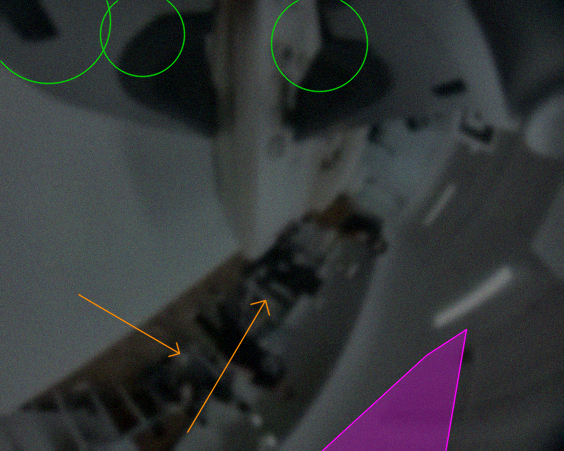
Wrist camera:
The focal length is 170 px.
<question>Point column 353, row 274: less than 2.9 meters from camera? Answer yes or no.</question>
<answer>No.</answer>
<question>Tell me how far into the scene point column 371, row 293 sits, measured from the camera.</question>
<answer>3.1 meters.</answer>
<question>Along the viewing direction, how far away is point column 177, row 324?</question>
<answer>1.7 meters.</answer>
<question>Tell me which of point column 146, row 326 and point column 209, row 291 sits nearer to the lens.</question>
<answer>Point column 146, row 326.</answer>
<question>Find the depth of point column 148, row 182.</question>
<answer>0.1 meters.</answer>
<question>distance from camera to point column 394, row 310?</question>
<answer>2.9 meters.</answer>
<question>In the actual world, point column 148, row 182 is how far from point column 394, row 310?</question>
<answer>4.1 meters.</answer>
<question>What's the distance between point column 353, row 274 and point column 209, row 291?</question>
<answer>4.8 meters.</answer>
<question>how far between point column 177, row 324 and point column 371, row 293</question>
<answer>3.4 meters.</answer>
